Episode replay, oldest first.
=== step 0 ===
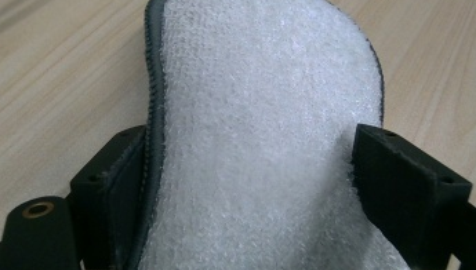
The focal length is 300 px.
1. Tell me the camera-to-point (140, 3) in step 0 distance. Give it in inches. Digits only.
5.3
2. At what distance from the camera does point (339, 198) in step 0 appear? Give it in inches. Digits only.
3.6
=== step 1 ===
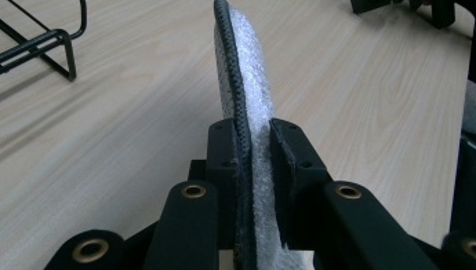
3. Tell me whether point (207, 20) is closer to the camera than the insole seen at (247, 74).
no
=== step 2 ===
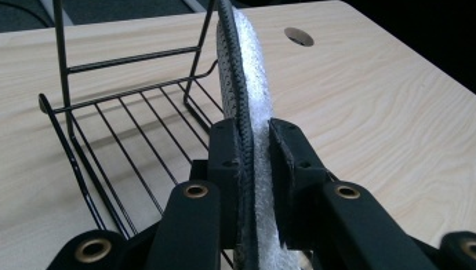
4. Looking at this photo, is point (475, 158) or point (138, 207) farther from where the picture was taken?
point (475, 158)
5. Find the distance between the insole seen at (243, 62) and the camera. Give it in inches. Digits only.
5.1
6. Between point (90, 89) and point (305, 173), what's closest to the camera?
point (305, 173)
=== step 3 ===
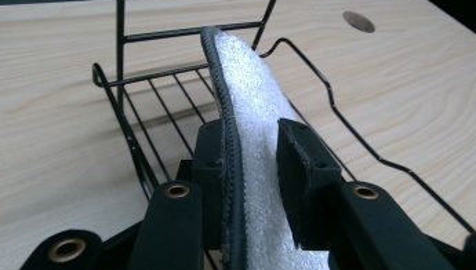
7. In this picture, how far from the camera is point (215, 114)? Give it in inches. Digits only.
9.3
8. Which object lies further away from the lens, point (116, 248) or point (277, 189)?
point (277, 189)
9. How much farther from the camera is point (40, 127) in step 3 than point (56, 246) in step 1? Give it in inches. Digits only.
1.5
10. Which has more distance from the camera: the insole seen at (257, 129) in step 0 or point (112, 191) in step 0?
insole seen at (257, 129) in step 0
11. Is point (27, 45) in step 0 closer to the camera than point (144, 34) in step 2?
yes
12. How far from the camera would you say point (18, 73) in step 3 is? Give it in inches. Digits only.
7.9
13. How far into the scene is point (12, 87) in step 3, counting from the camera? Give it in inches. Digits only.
7.6
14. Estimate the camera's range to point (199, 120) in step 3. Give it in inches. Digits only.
8.9
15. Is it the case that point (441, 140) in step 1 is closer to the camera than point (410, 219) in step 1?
no
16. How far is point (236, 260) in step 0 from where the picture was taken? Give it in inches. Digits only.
3.1
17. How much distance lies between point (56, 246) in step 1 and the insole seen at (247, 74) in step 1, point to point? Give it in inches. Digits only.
4.9
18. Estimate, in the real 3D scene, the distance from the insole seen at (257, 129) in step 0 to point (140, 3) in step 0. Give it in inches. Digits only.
3.5
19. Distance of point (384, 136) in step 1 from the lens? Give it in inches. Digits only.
10.1
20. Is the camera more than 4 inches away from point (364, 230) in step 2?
no
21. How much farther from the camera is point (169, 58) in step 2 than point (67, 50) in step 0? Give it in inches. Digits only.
7.9
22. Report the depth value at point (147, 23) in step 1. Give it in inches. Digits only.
9.8
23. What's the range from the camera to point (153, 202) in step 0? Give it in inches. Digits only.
3.2
